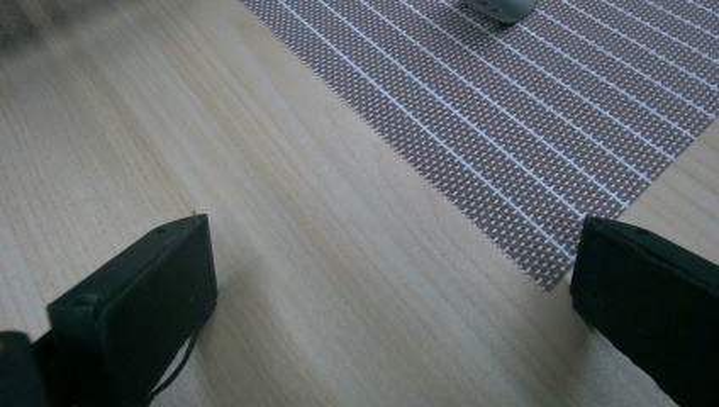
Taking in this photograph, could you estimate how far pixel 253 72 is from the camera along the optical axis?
0.131 metres

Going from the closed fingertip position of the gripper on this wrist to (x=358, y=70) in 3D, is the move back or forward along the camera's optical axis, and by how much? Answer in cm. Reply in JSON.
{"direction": "forward", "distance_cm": 1.8}

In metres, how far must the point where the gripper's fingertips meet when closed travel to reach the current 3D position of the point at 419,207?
0.012

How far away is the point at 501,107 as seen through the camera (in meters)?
0.123

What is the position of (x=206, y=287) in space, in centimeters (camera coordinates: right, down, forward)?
(-3.3, 1.8, 8.0)

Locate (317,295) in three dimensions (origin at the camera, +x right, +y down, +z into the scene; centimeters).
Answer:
(-1.1, 2.4, 9.6)

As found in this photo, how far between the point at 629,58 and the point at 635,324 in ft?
0.364

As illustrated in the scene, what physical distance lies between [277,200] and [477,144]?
2.53 inches

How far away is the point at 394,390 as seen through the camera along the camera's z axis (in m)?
0.086

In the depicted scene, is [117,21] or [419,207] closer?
[419,207]

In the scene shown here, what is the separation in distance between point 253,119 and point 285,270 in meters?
0.053

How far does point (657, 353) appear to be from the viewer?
0.203 feet

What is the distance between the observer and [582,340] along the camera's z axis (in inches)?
3.56

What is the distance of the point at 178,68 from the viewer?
13.2 cm

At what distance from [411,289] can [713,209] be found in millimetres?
91

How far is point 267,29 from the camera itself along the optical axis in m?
0.141

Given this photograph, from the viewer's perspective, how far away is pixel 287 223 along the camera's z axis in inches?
4.13

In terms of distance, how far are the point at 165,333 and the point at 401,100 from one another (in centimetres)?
9.6

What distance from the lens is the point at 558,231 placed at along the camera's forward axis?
10.3 cm

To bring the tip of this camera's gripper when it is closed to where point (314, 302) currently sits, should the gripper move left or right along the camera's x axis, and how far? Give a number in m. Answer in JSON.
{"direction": "left", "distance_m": 0.020}

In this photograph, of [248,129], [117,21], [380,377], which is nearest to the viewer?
[380,377]

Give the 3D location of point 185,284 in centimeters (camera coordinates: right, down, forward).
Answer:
(-3.4, 1.6, 7.2)

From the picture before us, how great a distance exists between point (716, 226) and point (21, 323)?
7.31 inches

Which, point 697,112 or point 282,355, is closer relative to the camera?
point 282,355

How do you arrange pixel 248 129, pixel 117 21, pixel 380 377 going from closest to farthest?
pixel 380 377
pixel 248 129
pixel 117 21

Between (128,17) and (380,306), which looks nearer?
(380,306)

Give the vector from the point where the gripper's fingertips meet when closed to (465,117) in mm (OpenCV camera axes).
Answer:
(26, -35, 9)
